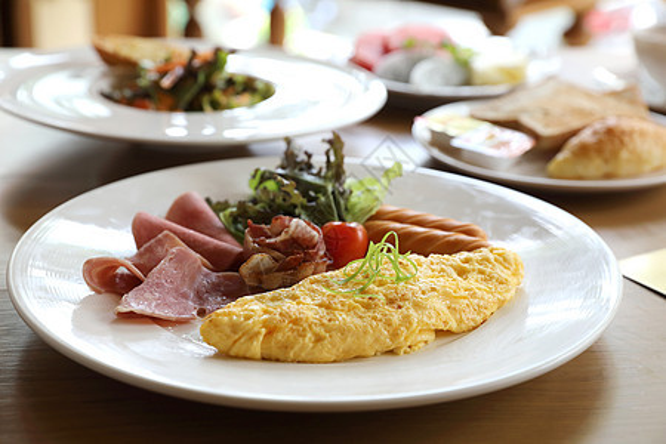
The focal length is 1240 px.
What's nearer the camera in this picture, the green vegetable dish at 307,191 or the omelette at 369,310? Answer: The omelette.
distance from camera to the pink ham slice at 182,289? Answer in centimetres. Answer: 62.7 centimetres.
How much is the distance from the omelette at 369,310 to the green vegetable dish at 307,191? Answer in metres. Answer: 0.193 metres.
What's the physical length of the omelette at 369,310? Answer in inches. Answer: 6.0 inches.
